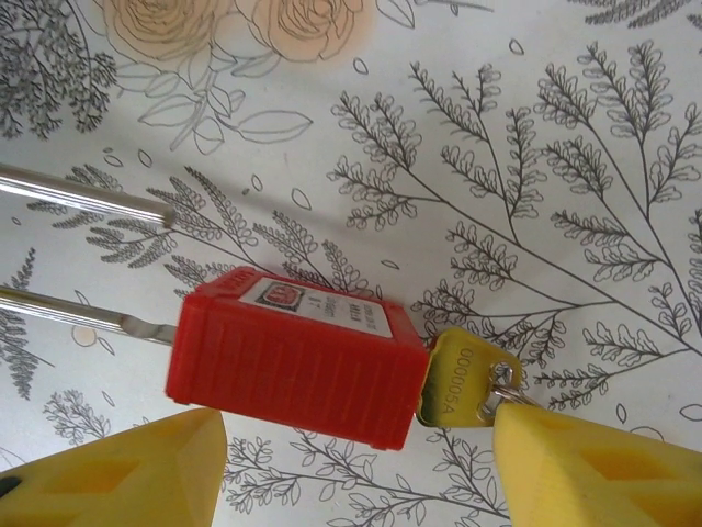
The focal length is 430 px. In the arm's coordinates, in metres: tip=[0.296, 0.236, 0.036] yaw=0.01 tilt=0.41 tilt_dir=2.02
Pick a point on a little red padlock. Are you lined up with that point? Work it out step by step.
Little red padlock: at (290, 357)
Going straight down, the gripper lands at: (359, 426)
Error right in the image ≈ -0.009 m
Error up in the image ≈ 0.021 m
Image right, in the arm's axes = (cos(yaw), sin(yaw)) = (cos(0.01), sin(0.01)) = (1.000, 0.010)
Image up, in the arm's axes = (-sin(yaw), cos(yaw)) = (-0.010, 1.000)
Move = error right × image right + error up × image up = -0.009 × (1.000, 0.010) + 0.021 × (-0.010, 1.000) = (-0.009, 0.021) m
New position = tip + move = (0.296, 0.236) + (-0.009, 0.021) = (0.287, 0.257) m
Distance to move = √((-0.009)² + 0.021²) = 0.023 m
Lined up (within 0.02 m)? 0.023 ≥ 0.02, so no
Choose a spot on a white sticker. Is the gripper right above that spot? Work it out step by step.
White sticker: at (293, 298)
Going straight down, the gripper lands at: (359, 426)
Error right in the image ≈ -0.014 m
Error up in the image ≈ 0.028 m
Image right, in the arm's axes = (cos(yaw), sin(yaw)) = (cos(0.01), sin(0.01)) = (1.000, 0.010)
Image up, in the arm's axes = (-sin(yaw), cos(yaw)) = (-0.010, 1.000)
Move = error right × image right + error up × image up = -0.014 × (1.000, 0.010) + 0.028 × (-0.010, 1.000) = (-0.014, 0.028) m
New position = tip + move = (0.296, 0.236) + (-0.014, 0.028) = (0.282, 0.264) m
Distance to move = √((-0.014)² + 0.028²) = 0.031 m
Lined up (within 0.02 m)? 0.031 ≥ 0.02, so no
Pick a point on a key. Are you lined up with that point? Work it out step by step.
Key: at (455, 379)
Going straight down, the gripper lands at: (359, 426)
Error right in the image ≈ 0.022 m
Error up in the image ≈ 0.005 m
Image right, in the arm's axes = (cos(yaw), sin(yaw)) = (cos(0.01), sin(0.01)) = (1.000, 0.010)
Image up, in the arm's axes = (-sin(yaw), cos(yaw)) = (-0.010, 1.000)
Move = error right × image right + error up × image up = 0.022 × (1.000, 0.010) + 0.005 × (-0.010, 1.000) = (0.022, 0.005) m
New position = tip + move = (0.296, 0.236) + (0.022, 0.005) = (0.318, 0.241) m
Distance to move = √(0.022² + 0.005²) = 0.023 m
Lined up (within 0.02 m)? 0.023 ≥ 0.02, so no
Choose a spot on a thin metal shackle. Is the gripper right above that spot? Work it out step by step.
Thin metal shackle: at (86, 193)
Going straight down, the gripper lands at: (359, 426)
Error right in the image ≈ -0.078 m
Error up in the image ≈ 0.055 m
Image right, in the arm's axes = (cos(yaw), sin(yaw)) = (cos(0.01), sin(0.01)) = (1.000, 0.010)
Image up, in the arm's axes = (-sin(yaw), cos(yaw)) = (-0.010, 1.000)
Move = error right × image right + error up × image up = -0.078 × (1.000, 0.010) + 0.055 × (-0.010, 1.000) = (-0.079, 0.054) m
New position = tip + move = (0.296, 0.236) + (-0.079, 0.054) = (0.217, 0.290) m
Distance to move = √((-0.079)² + 0.054²) = 0.096 m
Lined up (within 0.02 m)? 0.096 ≥ 0.02, so no
